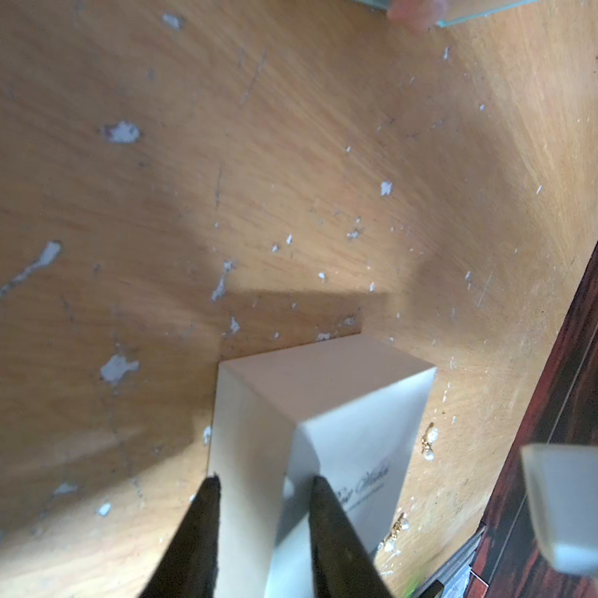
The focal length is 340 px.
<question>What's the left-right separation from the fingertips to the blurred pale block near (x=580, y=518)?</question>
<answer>right by 3.4 in</answer>
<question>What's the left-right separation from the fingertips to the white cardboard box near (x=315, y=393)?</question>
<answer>right by 0.7 in</answer>
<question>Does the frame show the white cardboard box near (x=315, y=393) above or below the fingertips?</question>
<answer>above</answer>
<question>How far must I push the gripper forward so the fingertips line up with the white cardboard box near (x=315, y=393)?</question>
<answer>approx. 0.5 in</answer>
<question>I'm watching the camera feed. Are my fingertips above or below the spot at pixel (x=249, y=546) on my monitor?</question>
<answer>above</answer>
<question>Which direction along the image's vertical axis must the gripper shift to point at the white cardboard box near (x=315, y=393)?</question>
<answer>up</answer>
